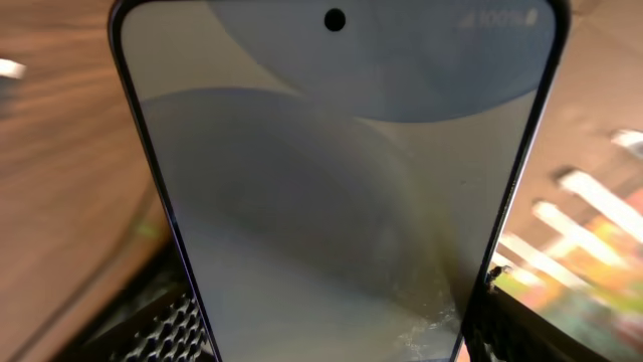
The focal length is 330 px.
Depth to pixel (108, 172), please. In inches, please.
10.3 inches.
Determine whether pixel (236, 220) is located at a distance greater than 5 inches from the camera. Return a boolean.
False
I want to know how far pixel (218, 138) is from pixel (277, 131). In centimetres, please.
1.2 centimetres.
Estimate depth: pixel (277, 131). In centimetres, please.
6.2 centimetres.
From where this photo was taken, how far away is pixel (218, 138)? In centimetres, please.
6.3 centimetres.
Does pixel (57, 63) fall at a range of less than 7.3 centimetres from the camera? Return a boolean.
False
